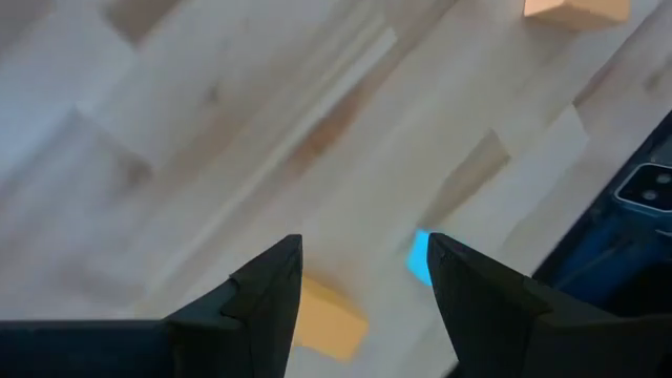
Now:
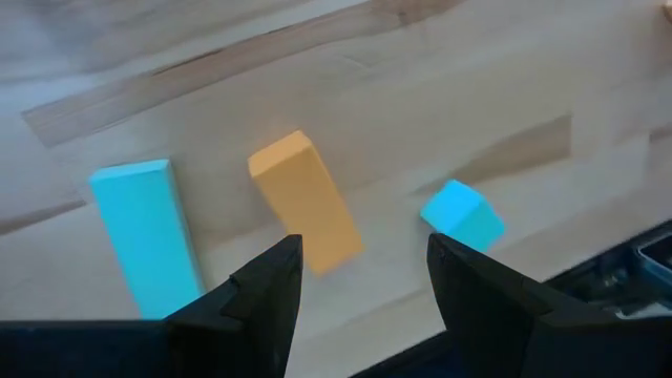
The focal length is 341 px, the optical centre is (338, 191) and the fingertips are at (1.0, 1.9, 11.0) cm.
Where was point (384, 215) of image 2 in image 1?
[379, 281]
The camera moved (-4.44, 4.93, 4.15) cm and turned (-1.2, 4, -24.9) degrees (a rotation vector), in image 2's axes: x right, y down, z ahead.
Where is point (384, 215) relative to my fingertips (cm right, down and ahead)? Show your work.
Same point in image 1: (379, 281)
Lens distortion: small
Corrected for the turn = (379, 281) rotated by (1.2, -4, 24.9) degrees = (316, 277)
Shift in x = 316 - 384 = -68 px
Pixels from centre = 316 - 338 = -22 px
Depth = (focal length · move right - pixels from centre · move ahead) / shift = (341 · (-4.44) - (-22) · 4.15) / (-68) = (-1514.04 - (-91.3)) / (-68) = -1422.74 / (-68) = 20.9 cm
Right of the camera = (x - centre x) · depth / focal length = (384 - 338) · 20.9 / 341 = 2.8 cm
Down from the camera = (y - centre y) · depth / focal length = (215 - 191) · 20.9 / 341 = 1.5 cm
Offset = (right, down, depth) - fingertips = (2.8, 1.5, 20.9) - (1.0, 1.9, 11.0) = (1.8, -0.4, 9.9) cm
Between the fingers? no
